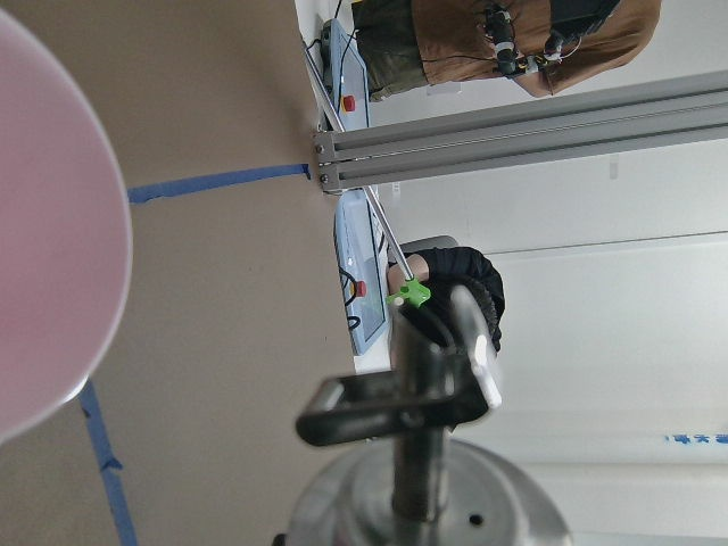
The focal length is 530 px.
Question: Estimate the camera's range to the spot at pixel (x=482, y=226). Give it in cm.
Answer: 252.5

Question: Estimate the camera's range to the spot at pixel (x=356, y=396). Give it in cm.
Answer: 20.0

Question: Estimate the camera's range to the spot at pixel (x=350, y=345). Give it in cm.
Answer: 66.2

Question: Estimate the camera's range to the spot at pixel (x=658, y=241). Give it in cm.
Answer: 235.1

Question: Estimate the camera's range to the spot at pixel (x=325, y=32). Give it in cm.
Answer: 98.1

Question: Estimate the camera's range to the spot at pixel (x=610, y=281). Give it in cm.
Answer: 243.7

